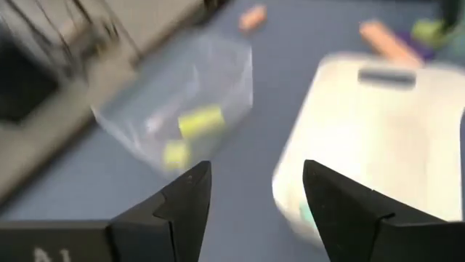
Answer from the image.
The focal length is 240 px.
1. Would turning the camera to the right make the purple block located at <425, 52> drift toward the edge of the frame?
No
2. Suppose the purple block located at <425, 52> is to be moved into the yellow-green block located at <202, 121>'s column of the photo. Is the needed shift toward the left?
Yes
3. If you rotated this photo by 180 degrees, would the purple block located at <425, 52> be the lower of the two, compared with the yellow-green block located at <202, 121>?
Yes
